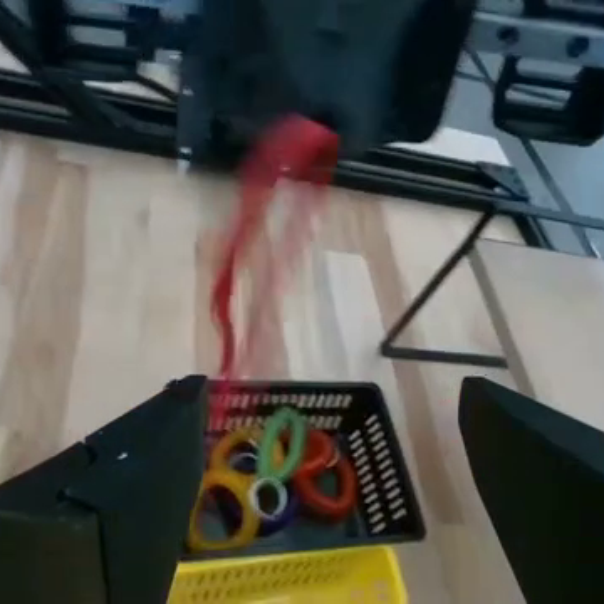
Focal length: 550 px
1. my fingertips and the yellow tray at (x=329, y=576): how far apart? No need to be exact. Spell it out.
two hundred seventy-eight millimetres
